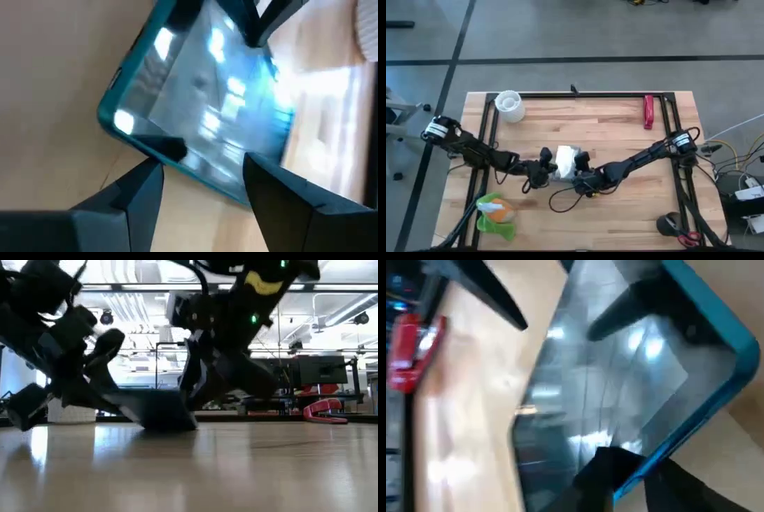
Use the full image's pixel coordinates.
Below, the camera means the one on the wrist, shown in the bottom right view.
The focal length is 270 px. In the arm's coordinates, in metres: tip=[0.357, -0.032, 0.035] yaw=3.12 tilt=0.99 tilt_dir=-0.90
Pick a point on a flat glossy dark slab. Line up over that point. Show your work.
Flat glossy dark slab: at (611, 377)
Going straight down, the gripper lands at: (690, 473)
Gap right in the image ≈ -0.002 m
Gap up in the image ≈ 0.035 m
Image right, in the arm's axes = (cos(yaw), sin(yaw)) = (cos(3.12), sin(3.12)) = (-1.000, 0.022)
Image up, in the arm's axes = (-sin(yaw), cos(yaw)) = (-0.022, -1.000)
Move = gap right × image right + gap up × image up = -0.002 × (-1.000, 0.022) + 0.035 × (-0.022, -1.000) = (0.001, -0.035) m
Goal = tip + move = (0.357, -0.032) + (0.001, -0.035) = (0.358, -0.067) m
Distance to move = √(0.001² + (-0.035)²) = 0.035 m
Already lined up (within 0.02 m)? 0.035 ≥ 0.02, so no
